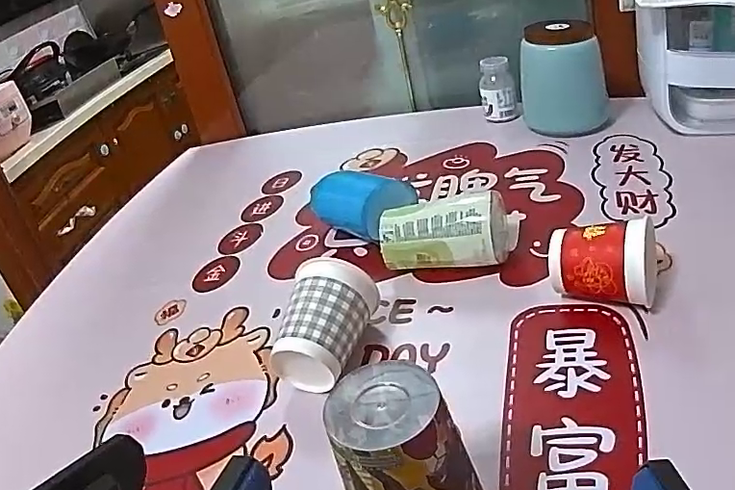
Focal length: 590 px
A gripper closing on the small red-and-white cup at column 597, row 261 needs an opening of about 6 cm.
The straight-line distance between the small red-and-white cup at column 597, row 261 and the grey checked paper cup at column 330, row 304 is 20 cm.
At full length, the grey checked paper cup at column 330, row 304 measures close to 10 cm.
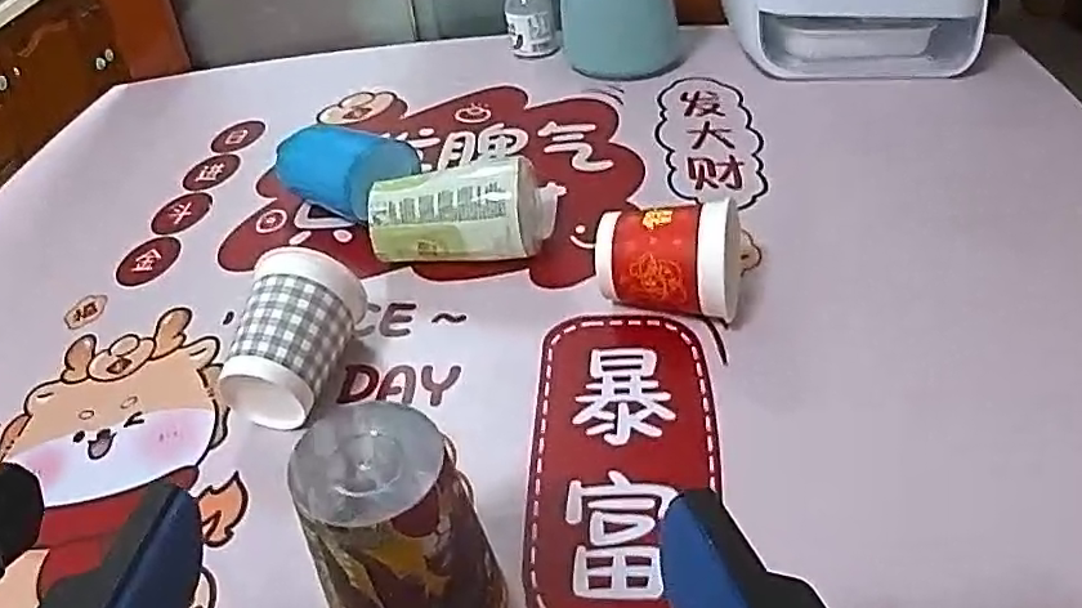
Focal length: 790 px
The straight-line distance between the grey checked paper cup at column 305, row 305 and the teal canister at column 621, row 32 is 43 cm.
